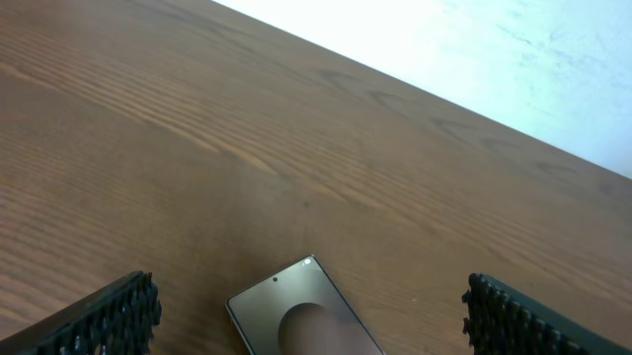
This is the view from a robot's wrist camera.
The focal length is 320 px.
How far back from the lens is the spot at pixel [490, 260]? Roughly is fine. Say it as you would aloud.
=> Thirty-four centimetres
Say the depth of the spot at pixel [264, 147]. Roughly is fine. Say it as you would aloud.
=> Thirty-four centimetres
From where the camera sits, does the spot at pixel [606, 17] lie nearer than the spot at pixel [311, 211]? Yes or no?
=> No
